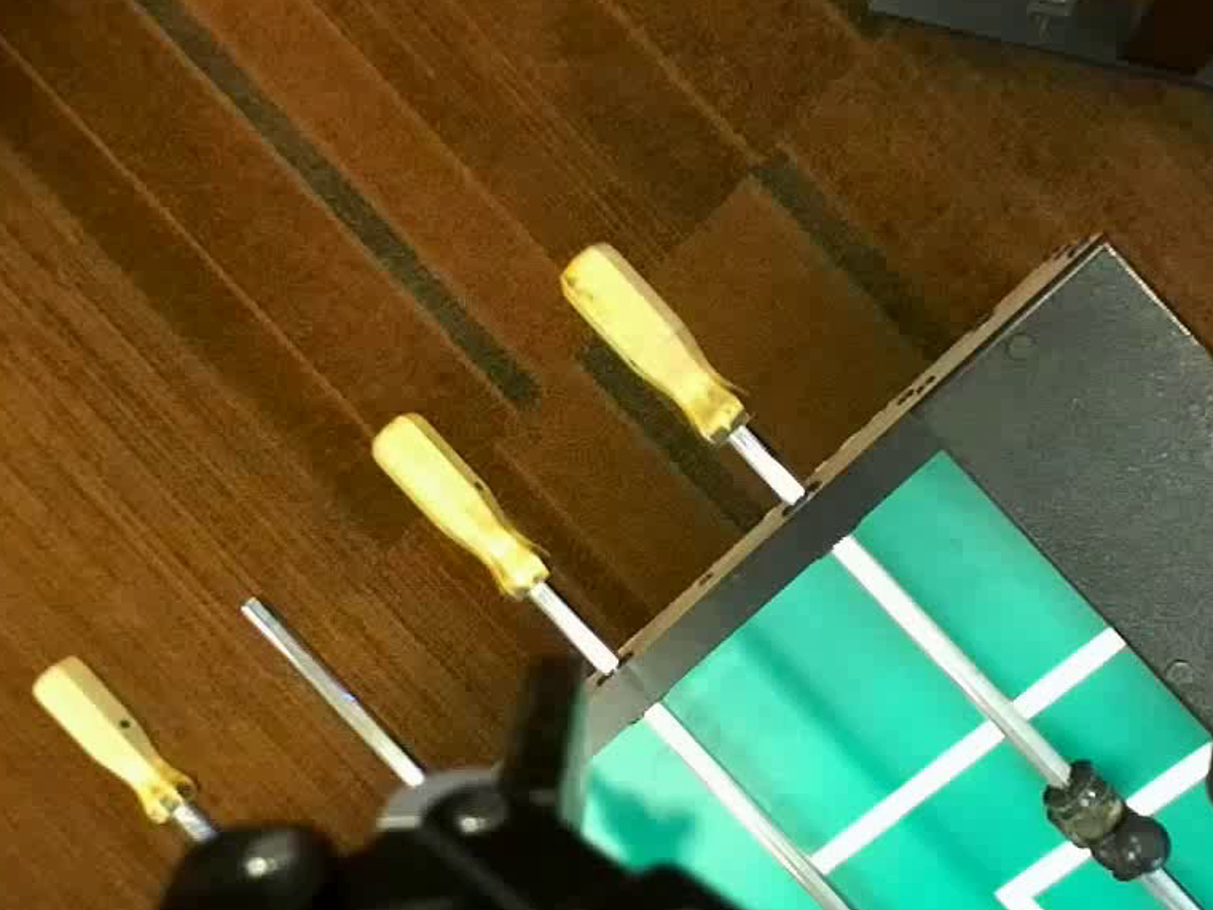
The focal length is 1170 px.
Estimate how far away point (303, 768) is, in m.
1.573
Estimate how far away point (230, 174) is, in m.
1.394
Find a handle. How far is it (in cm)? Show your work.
Location: (418, 458)
Opposite edges: (387, 426), (535, 587)
Apparent size = √((535 - 387)² + (587 - 426)²) = 219 px
True size ≈ 12.1 cm
Depth = focal length × true size / apparent size = 1170 × 12.1 / 219 = 64.6 cm
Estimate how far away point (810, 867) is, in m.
0.761
